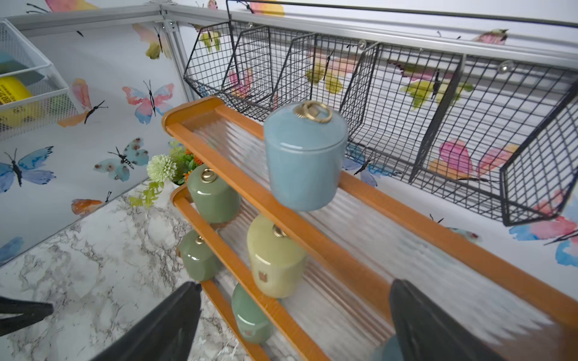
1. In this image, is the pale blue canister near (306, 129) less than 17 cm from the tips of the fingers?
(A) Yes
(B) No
A
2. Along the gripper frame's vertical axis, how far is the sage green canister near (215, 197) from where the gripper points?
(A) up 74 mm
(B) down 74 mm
B
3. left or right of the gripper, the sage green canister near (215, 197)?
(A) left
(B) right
A
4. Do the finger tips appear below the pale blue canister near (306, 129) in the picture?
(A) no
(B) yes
B
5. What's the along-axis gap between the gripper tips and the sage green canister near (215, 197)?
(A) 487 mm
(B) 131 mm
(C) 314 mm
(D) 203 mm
D
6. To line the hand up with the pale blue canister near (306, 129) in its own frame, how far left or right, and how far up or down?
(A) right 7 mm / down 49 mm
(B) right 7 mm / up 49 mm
B
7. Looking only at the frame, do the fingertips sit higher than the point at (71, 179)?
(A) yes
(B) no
B
